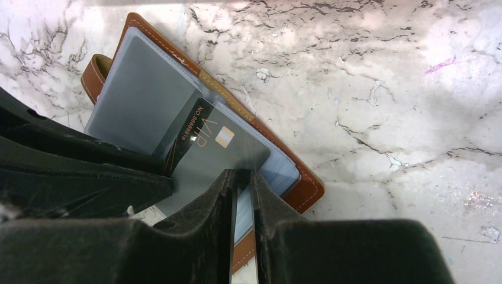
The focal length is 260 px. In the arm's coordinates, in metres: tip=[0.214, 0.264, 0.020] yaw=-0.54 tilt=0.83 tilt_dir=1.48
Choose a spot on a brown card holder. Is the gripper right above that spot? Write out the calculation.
Brown card holder: pixel (305, 193)
Going straight down, the gripper lands at: (251, 171)
Offset right in the image ≈ 0.035 m
Offset up in the image ≈ -0.008 m
Image right, in the arm's axes = (cos(yaw), sin(yaw)) = (cos(-0.54), sin(-0.54)) = (0.858, -0.514)
Image up, in the arm's axes = (-sin(yaw), cos(yaw)) = (0.514, 0.858)
Move = offset right × image right + offset up × image up = 0.035 × (0.858, -0.514) + (-0.008) × (0.514, 0.858) = (0.026, -0.025) m
Target = tip + move = (0.214, 0.264) + (0.026, -0.025) = (0.240, 0.239) m
Distance to move = √(0.026² + (-0.025)²) = 0.036 m
Lined up (within 0.02 m)? 0.036 ≥ 0.02, so no
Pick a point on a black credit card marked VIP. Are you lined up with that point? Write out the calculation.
Black credit card marked VIP: pixel (185, 140)
Going straight down, the gripper lands at: (251, 171)
Offset right in the image ≈ -0.039 m
Offset up in the image ≈ 0.019 m
Image right, in the arm's axes = (cos(yaw), sin(yaw)) = (cos(-0.54), sin(-0.54)) = (0.858, -0.514)
Image up, in the arm's axes = (-sin(yaw), cos(yaw)) = (0.514, 0.858)
Move = offset right × image right + offset up × image up = -0.039 × (0.858, -0.514) + 0.019 × (0.514, 0.858) = (-0.024, 0.036) m
Target = tip + move = (0.214, 0.264) + (-0.024, 0.036) = (0.190, 0.300) m
Distance to move = √((-0.024)² + 0.036²) = 0.043 m
Lined up (within 0.02 m)? 0.043 ≥ 0.02, so no
